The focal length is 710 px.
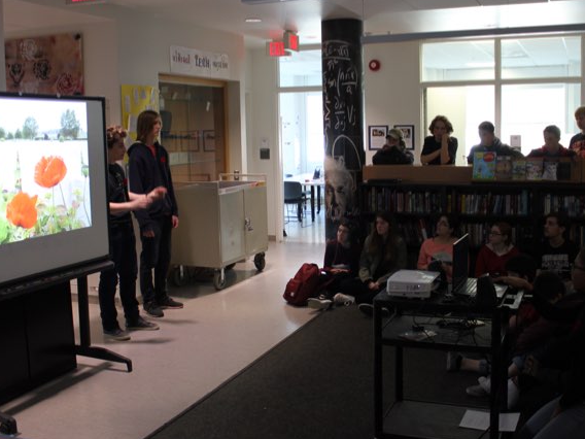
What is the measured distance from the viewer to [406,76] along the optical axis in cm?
1071

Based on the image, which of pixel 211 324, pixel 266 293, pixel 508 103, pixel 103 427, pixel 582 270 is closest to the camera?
pixel 582 270

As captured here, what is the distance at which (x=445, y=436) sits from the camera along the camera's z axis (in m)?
3.61

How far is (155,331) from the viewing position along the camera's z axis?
628 cm

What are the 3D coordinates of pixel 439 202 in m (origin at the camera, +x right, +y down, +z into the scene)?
(1.49, -0.17, 7.17)

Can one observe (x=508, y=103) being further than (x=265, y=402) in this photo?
Yes

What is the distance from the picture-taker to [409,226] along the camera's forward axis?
7384mm

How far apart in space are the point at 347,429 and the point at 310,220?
9.22m

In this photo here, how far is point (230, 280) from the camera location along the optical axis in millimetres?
8267

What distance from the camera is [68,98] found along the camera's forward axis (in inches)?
193

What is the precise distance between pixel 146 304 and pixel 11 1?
296cm

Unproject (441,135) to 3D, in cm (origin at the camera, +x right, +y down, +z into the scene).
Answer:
(159, -90, 754)

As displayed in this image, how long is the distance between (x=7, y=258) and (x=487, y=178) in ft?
14.6

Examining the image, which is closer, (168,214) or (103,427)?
(103,427)

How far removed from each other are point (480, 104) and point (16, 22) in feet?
21.9

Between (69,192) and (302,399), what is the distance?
2.11m

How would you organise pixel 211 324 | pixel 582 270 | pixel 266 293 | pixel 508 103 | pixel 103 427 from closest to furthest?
pixel 582 270
pixel 103 427
pixel 211 324
pixel 266 293
pixel 508 103

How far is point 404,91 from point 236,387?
23.0ft

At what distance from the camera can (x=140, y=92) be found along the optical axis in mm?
7560

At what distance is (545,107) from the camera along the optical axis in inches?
413

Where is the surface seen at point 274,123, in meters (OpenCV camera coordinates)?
(-0.28, -1.52, 11.23)

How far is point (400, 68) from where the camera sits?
1074 cm

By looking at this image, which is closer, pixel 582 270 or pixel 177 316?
pixel 582 270
